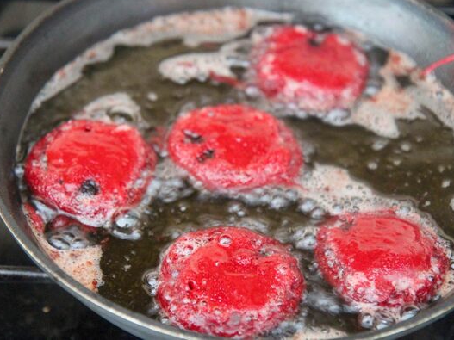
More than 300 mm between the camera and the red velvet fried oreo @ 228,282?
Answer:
yes
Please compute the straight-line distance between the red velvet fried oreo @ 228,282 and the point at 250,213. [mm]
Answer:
53 mm
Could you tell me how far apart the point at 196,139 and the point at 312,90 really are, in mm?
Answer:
66 mm
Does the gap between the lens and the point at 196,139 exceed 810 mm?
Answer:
no
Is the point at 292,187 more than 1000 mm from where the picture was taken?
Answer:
no
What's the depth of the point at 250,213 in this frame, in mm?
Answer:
484 mm
